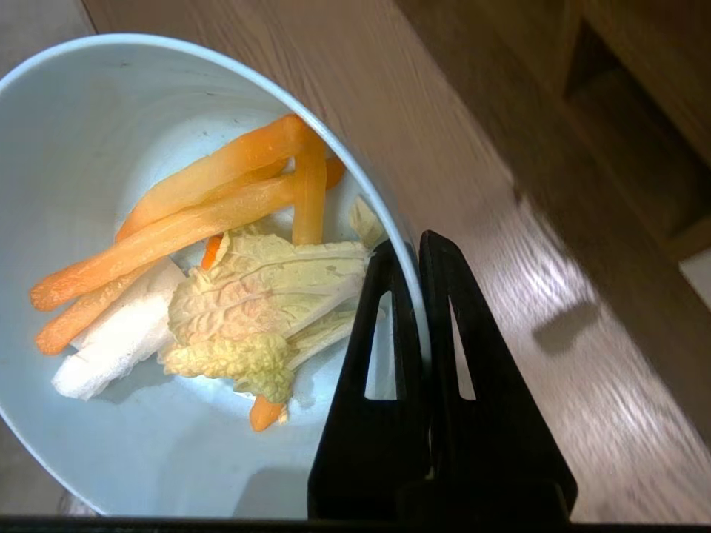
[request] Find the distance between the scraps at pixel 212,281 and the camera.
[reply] Somewhere near 13.5 cm.
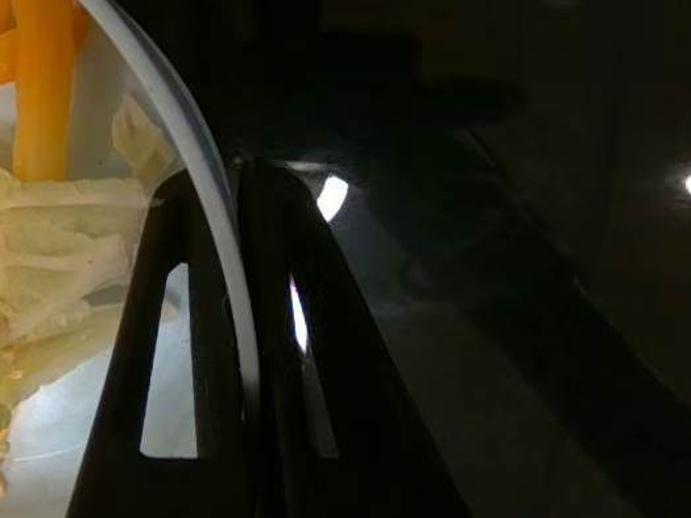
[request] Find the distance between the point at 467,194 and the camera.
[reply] Somewhere near 18.8 cm.
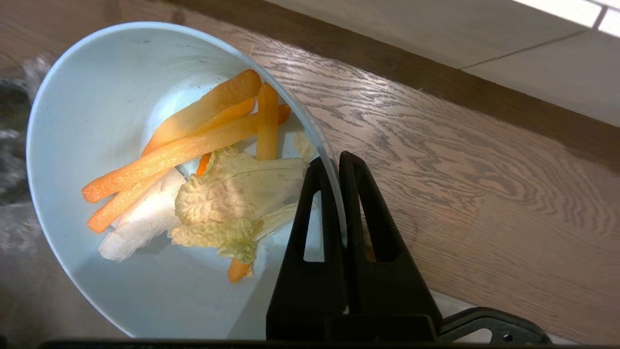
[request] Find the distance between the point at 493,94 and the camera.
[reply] Somewhere near 65.7 cm.
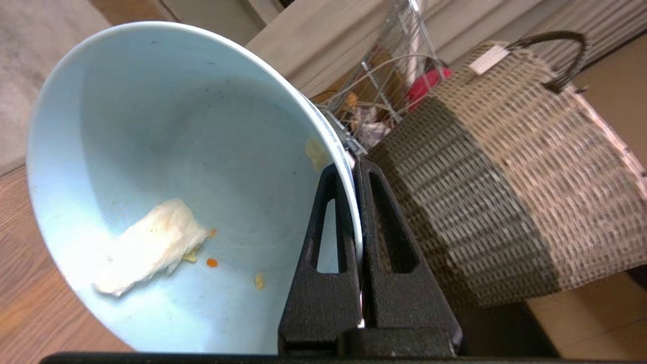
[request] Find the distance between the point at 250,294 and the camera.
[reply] Somewhere near 15.3 cm.
